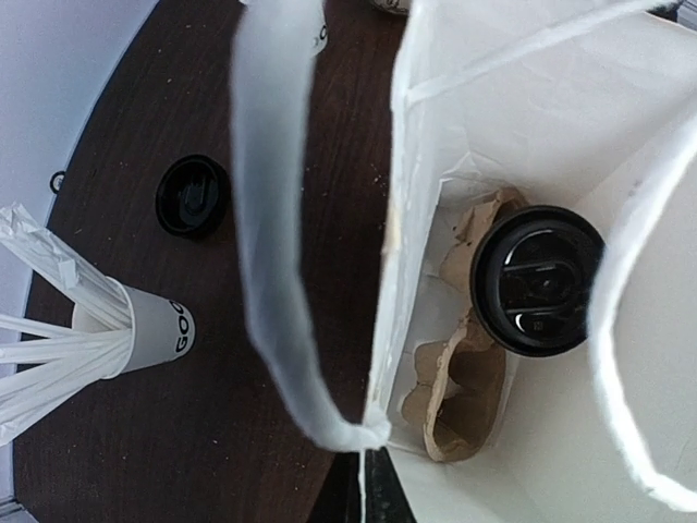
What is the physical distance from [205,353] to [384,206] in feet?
0.782

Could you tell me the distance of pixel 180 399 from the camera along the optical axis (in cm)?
35.4

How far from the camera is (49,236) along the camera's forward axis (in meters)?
0.154

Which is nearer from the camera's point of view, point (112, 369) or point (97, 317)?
point (112, 369)

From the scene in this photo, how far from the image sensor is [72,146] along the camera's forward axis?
17.85 inches

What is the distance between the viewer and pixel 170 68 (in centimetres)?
43.3

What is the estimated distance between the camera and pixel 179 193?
0.371 m

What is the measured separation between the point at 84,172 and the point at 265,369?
0.416 m

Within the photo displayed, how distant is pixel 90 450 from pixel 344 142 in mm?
513

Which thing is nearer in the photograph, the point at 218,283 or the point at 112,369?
the point at 112,369

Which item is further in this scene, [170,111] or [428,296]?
[170,111]

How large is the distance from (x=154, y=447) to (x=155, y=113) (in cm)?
43.2

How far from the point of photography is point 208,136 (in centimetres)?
39.7

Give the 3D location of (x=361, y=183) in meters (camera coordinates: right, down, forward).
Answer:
(0.003, -0.088, 0.355)

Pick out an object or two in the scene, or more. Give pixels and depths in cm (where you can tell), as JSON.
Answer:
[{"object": "takeout coffee", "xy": [537, 281], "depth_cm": 17.8}, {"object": "brown cardboard carrier", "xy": [469, 381]}, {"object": "white handle", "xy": [273, 218]}]

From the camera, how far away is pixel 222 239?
14.63 inches

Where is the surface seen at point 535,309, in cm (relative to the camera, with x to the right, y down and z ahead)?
(9.4, 2.0, 17.8)

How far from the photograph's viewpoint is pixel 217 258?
369 mm
